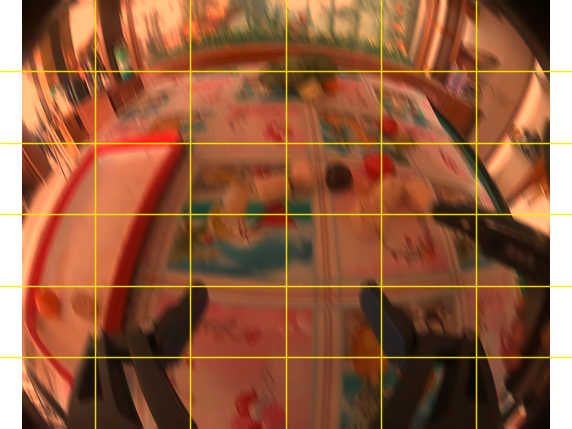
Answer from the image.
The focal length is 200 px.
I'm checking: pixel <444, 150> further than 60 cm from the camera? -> no
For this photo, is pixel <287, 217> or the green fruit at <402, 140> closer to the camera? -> pixel <287, 217>
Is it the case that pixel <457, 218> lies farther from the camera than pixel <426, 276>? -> no
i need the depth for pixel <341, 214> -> about 17.9 cm
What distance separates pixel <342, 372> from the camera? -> about 11.2 cm
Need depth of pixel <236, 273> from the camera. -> about 14.9 cm
